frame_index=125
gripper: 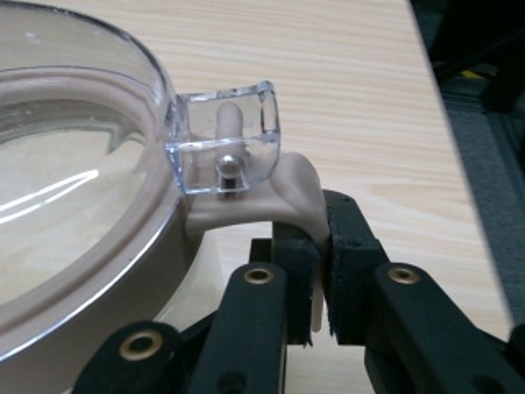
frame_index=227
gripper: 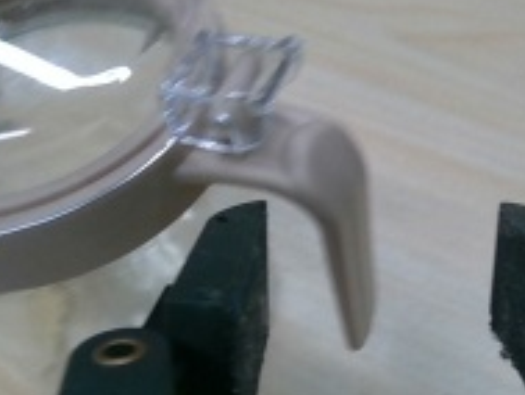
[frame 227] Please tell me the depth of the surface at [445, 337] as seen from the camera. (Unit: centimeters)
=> 17.1 centimeters
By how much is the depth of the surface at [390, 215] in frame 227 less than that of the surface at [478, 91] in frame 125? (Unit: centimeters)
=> 91.1 centimeters
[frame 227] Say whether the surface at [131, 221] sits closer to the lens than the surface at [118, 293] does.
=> yep
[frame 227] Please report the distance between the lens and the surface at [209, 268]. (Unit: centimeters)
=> 8.2 centimeters
